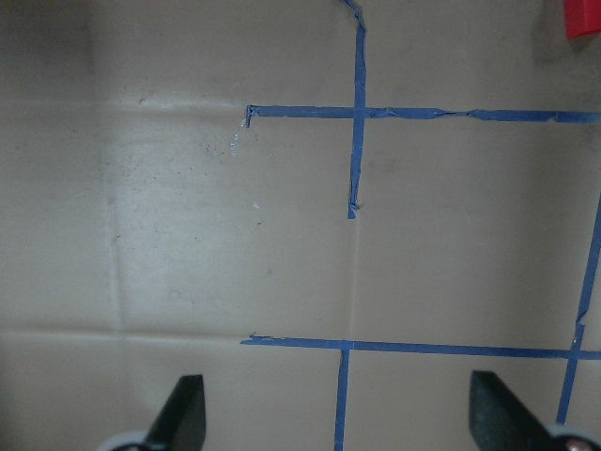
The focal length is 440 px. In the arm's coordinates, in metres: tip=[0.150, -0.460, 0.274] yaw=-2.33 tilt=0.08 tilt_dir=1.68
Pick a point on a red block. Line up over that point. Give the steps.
Red block: pixel (580, 18)
Going straight down, the gripper lands at: (330, 233)
Error right in the picture ≈ 0.208 m
Error up in the picture ≈ 0.186 m
Picture right, in the arm's axes = (cos(yaw), sin(yaw)) = (cos(-2.33), sin(-2.33)) = (-0.688, -0.725)
Picture up, in the arm's axes = (-sin(yaw), cos(yaw)) = (0.725, -0.688)
Move = error right × picture right + error up × picture up = 0.208 × (-0.688, -0.725) + 0.186 × (0.725, -0.688) = (-0.008, -0.279) m
New position = tip + move = (0.150, -0.460) + (-0.008, -0.279) = (0.142, -0.739) m
Length of the move = √((-0.008)² + (-0.279)²) = 0.279 m
Lined up before the move (within 0.02 m)? 0.279 ≥ 0.02, so no
